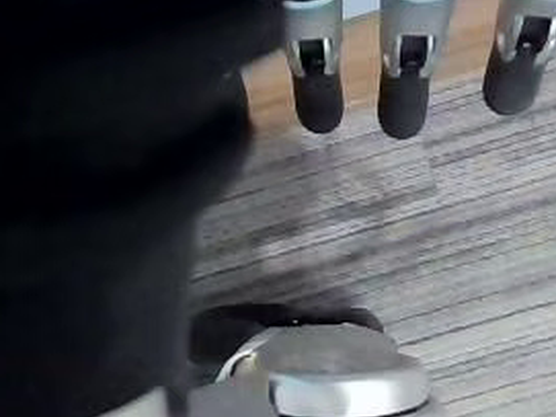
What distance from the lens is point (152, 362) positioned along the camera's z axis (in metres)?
0.090

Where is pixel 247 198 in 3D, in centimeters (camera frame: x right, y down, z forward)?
(-2.9, -1.0, 61.5)

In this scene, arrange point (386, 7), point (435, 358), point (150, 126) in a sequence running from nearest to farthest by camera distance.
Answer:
point (150, 126) → point (386, 7) → point (435, 358)

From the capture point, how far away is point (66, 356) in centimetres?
8.1

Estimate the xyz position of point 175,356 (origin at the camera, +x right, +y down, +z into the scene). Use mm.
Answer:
(-15, 22, 96)

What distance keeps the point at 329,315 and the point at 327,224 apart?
85 millimetres

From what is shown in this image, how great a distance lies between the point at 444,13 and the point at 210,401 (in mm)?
175

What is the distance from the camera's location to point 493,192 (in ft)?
1.959

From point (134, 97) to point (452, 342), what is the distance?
562 mm

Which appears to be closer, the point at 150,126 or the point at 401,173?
the point at 150,126

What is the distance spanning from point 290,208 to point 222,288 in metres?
0.099

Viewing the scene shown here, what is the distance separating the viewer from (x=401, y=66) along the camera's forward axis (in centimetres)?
16.4

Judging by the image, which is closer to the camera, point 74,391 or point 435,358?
point 74,391

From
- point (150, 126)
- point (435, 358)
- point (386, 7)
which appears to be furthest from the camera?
point (435, 358)

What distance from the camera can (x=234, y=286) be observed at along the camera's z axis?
60.4cm

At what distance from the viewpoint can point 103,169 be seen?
0.072 meters

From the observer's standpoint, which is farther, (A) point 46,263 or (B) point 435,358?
(B) point 435,358

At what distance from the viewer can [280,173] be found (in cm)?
61.5

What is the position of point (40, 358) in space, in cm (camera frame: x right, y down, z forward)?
(-2.9, 1.8, 8.0)

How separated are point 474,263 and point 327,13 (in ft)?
1.598

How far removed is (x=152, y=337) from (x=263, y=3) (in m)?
0.046

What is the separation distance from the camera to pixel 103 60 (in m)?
0.064

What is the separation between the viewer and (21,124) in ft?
0.218
